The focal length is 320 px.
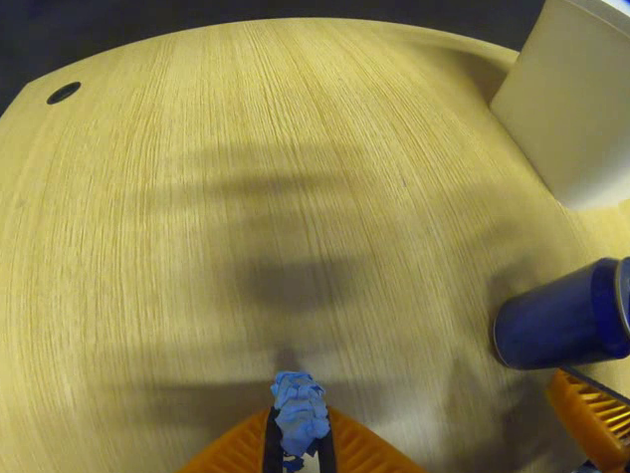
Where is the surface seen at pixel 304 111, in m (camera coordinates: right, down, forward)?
(-0.008, -0.124, 0.257)

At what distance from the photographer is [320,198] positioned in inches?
8.58

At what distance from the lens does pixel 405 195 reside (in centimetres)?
23.0

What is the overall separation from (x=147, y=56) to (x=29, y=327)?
347 mm

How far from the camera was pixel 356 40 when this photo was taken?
1.129 feet

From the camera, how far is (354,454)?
83mm

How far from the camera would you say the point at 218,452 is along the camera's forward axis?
84 mm

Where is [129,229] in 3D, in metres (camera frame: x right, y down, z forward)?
(-0.123, -0.009, 0.188)

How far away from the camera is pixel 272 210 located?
0.208m

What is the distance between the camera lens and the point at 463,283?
20.5 cm

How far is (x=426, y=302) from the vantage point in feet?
0.640

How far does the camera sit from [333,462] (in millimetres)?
79

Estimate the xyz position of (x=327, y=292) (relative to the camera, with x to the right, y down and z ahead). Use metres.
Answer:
(0.008, 0.038, 0.189)

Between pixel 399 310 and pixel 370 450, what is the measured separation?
0.114m

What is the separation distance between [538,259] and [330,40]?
1.190 ft
